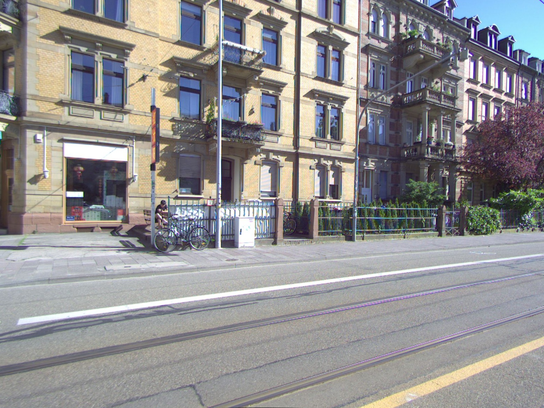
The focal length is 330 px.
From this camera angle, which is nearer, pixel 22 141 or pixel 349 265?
pixel 349 265

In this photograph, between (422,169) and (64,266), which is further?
(422,169)

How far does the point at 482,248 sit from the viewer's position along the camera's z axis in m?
12.6

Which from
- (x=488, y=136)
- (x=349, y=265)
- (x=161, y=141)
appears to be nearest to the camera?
(x=349, y=265)

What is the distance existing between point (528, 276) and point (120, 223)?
14349mm

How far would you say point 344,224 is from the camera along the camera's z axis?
49.2ft

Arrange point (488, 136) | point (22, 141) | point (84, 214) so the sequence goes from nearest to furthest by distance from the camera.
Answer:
point (22, 141) → point (84, 214) → point (488, 136)

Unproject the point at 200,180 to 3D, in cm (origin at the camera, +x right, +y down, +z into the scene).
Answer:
(-363, -116, 1699)

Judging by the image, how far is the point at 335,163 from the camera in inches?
851

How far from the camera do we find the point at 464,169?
2953cm

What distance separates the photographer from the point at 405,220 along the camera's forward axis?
1704cm

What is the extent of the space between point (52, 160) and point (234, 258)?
974cm

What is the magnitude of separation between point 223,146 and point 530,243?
48.9 ft

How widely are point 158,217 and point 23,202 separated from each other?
5245 millimetres

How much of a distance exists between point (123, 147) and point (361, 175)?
53.6 ft

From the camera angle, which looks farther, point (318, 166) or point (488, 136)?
point (488, 136)

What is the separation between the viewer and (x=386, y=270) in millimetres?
7781

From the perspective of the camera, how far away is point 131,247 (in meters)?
9.95

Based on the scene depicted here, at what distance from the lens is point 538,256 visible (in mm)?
10512

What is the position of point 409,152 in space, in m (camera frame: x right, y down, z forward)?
(9.79, -3.55, 24.12)

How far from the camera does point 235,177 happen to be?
18.8 m

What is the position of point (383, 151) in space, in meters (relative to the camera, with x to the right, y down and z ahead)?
(8.00, -3.62, 24.23)

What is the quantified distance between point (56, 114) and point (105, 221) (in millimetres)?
4622
